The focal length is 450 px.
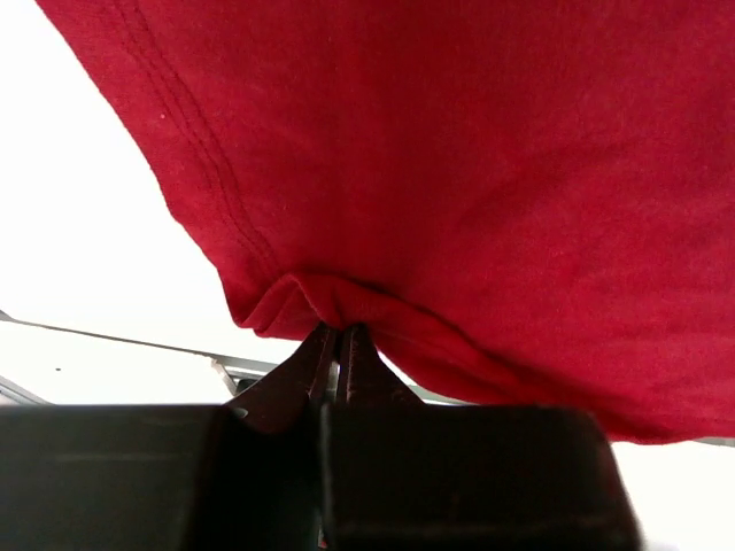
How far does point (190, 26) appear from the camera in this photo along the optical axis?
85mm

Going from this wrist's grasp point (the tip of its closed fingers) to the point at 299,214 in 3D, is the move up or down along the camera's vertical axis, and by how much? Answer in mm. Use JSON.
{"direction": "up", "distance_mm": 34}

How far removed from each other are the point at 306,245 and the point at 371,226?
0.022 metres

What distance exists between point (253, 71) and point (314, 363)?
0.063 metres

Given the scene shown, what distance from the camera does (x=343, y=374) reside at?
9.7 centimetres

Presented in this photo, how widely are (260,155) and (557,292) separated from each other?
9.0 centimetres

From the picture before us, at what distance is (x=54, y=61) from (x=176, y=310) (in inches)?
4.58

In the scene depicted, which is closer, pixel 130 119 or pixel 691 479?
pixel 130 119

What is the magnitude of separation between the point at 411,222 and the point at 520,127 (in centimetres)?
3.6

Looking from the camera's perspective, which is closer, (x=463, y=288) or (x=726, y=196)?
(x=726, y=196)

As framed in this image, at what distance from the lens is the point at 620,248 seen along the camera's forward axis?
0.112 meters

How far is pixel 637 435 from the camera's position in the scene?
192 millimetres

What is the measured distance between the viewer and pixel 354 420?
0.034 meters

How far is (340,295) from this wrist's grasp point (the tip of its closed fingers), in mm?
17

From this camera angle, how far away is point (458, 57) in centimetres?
8.1

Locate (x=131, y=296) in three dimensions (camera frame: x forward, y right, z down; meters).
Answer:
(0.193, -0.098, 0.007)

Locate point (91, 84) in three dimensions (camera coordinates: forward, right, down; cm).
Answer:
(10.1, -6.1, -4.4)

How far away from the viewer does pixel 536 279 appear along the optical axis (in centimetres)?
12.6

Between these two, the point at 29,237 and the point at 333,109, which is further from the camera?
the point at 29,237

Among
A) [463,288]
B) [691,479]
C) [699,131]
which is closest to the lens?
[699,131]

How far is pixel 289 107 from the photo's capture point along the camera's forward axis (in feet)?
0.315

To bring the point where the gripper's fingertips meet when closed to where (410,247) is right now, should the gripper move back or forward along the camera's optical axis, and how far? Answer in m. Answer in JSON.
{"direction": "back", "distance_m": 0.025}

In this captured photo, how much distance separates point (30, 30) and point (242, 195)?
0.054 meters

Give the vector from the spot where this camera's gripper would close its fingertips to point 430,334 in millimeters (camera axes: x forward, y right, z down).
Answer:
(1, 29, 2)

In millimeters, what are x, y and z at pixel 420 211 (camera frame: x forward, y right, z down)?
(113, 16, -17)

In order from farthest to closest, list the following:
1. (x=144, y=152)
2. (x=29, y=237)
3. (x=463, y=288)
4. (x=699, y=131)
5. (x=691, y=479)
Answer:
(x=691, y=479) → (x=29, y=237) → (x=463, y=288) → (x=144, y=152) → (x=699, y=131)

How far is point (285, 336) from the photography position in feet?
0.542
